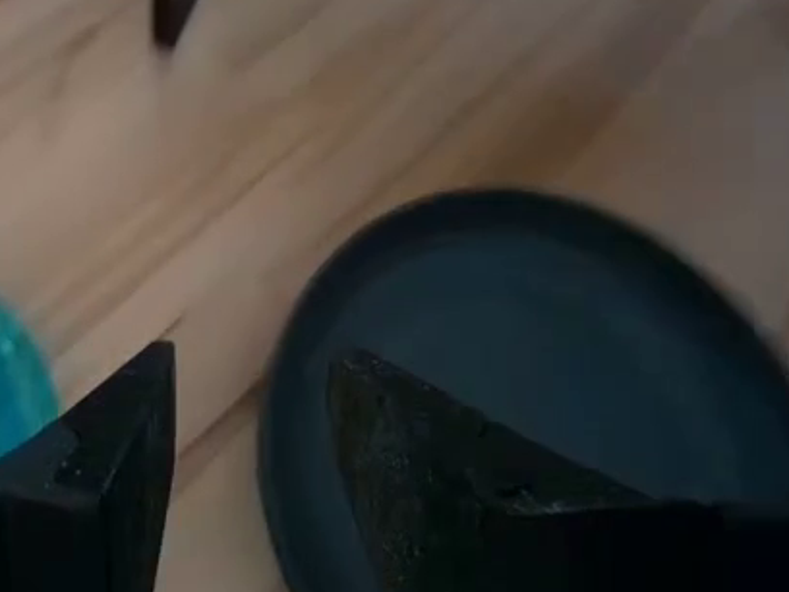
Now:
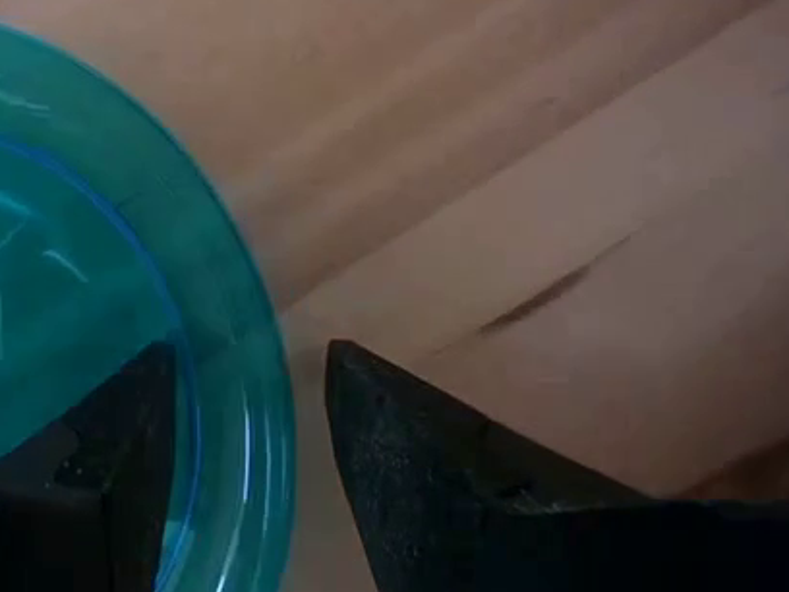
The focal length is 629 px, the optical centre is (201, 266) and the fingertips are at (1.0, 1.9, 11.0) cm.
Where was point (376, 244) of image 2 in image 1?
[96, 320]
